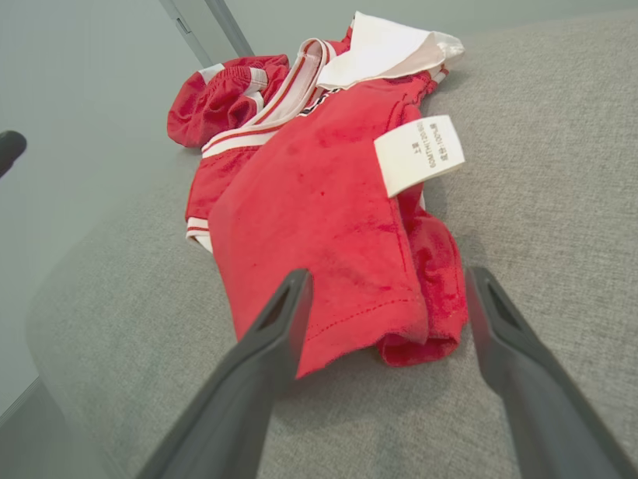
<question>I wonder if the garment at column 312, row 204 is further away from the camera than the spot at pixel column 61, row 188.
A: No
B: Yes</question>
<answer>A</answer>
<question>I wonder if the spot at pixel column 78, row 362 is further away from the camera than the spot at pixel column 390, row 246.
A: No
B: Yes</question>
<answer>B</answer>
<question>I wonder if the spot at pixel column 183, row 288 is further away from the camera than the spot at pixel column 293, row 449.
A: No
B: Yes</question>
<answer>B</answer>
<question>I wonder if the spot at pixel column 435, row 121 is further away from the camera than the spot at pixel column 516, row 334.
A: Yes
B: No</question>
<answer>A</answer>
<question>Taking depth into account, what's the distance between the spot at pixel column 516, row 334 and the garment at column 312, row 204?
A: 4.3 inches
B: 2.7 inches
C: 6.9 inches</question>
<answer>A</answer>
